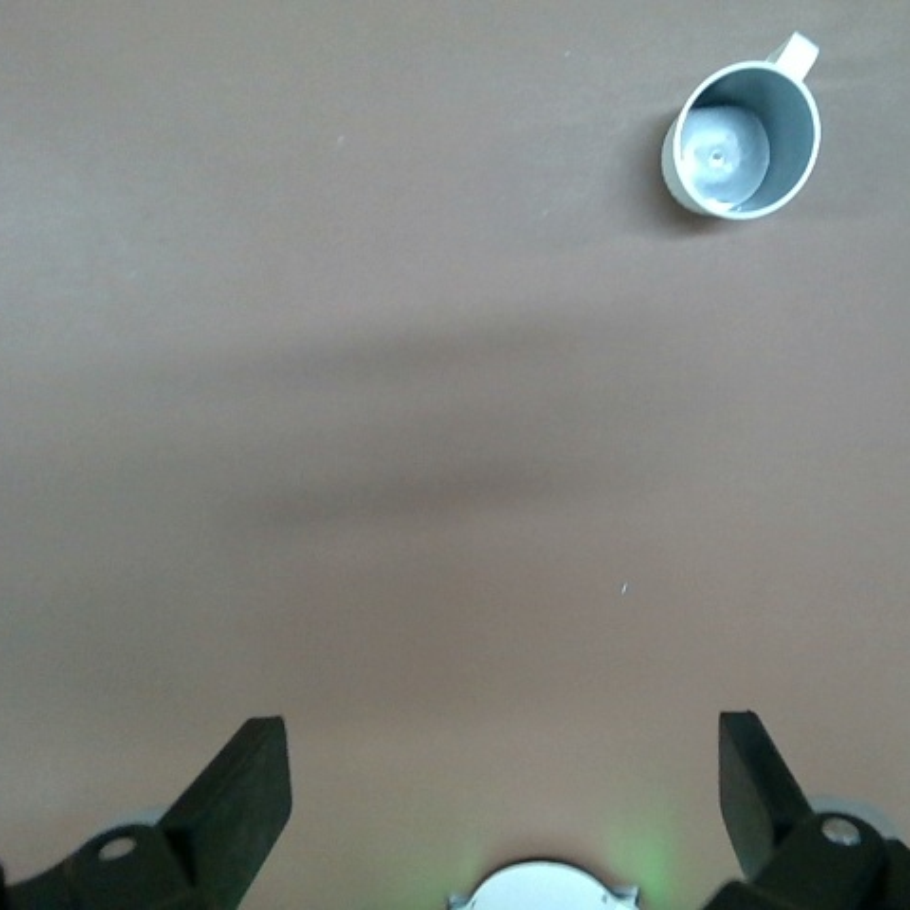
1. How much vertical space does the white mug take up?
8.5 cm
